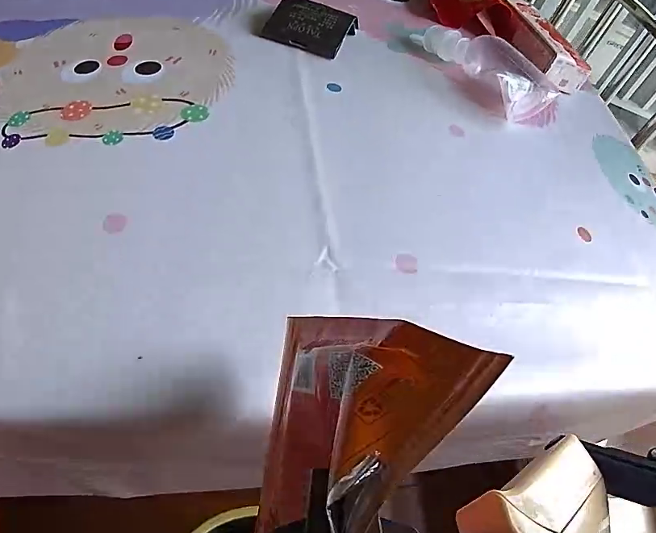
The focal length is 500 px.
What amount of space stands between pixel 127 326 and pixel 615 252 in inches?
11.03

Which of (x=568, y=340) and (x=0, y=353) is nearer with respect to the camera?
(x=0, y=353)

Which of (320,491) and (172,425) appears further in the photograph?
(172,425)

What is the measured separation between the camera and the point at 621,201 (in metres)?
0.320

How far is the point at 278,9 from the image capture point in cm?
33.3

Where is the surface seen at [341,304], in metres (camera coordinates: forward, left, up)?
(0.207, -0.006, -0.016)

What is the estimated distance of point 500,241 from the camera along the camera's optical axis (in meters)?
0.255

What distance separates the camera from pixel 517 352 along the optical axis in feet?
0.704

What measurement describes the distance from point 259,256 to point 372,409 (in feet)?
0.383

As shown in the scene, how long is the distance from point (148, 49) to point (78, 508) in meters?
0.703

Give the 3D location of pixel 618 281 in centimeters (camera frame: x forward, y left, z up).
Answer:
(26.5, -17.5, -0.2)

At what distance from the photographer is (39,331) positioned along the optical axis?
0.171 m

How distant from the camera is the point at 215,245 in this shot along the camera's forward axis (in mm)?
211

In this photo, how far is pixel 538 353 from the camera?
0.217m

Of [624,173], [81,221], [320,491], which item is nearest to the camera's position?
[320,491]

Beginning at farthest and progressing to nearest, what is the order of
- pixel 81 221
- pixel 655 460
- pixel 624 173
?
pixel 624 173, pixel 81 221, pixel 655 460

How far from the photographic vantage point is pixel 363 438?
105 millimetres

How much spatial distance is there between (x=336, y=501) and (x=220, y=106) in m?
0.233

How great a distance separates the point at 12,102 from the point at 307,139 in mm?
181

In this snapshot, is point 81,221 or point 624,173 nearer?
point 81,221

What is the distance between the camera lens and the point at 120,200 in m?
0.216

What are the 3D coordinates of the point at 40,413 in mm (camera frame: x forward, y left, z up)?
(153, 105, -48)

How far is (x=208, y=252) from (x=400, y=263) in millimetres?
86
